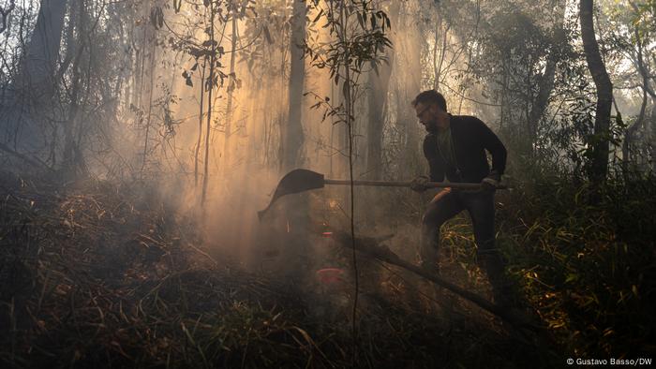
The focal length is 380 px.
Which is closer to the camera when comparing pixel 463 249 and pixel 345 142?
pixel 463 249

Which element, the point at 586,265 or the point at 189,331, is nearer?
the point at 189,331

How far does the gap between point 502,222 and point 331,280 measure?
230cm

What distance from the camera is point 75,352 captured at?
1.92 meters

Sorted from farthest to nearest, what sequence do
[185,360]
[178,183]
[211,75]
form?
[178,183] → [211,75] → [185,360]

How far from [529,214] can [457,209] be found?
1.38 meters

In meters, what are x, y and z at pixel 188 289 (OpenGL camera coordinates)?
(-1.04, -0.79, -2.81)

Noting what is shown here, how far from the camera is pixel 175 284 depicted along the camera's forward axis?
2.83m

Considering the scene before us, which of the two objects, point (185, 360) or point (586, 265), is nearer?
point (185, 360)

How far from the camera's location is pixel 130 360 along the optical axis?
2064 millimetres

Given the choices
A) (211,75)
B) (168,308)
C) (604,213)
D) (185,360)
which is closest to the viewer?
(185,360)

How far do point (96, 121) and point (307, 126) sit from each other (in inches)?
230

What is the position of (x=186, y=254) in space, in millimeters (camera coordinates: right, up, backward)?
(-1288, -633, -3414)

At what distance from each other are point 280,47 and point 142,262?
571 centimetres

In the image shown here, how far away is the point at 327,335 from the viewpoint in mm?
2461

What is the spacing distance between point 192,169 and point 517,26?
7639 millimetres

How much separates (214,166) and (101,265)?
5125 mm

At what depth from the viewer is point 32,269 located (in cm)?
239

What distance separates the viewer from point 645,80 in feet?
27.9

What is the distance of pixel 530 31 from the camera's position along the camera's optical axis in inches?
327

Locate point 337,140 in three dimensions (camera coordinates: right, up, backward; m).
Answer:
(0.30, 1.33, -11.48)

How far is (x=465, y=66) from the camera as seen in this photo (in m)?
23.2

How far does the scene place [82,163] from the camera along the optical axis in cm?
462
